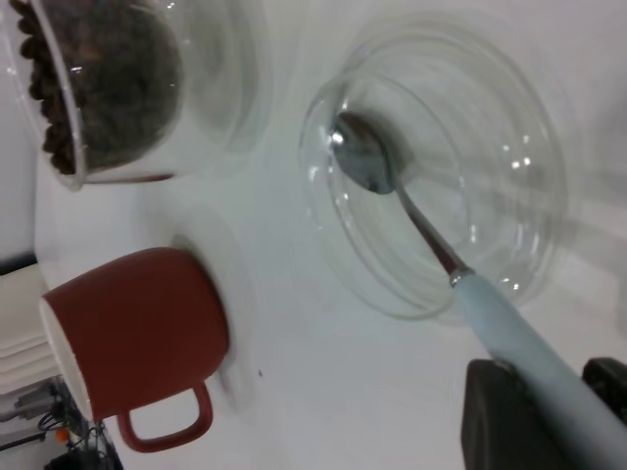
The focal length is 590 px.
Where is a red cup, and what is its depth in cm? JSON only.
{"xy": [135, 327], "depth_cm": 33.1}
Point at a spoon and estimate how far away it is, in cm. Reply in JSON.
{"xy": [366, 147], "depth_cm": 19.8}
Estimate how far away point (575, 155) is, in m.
0.143
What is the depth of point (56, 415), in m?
2.075
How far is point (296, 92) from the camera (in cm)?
22.8
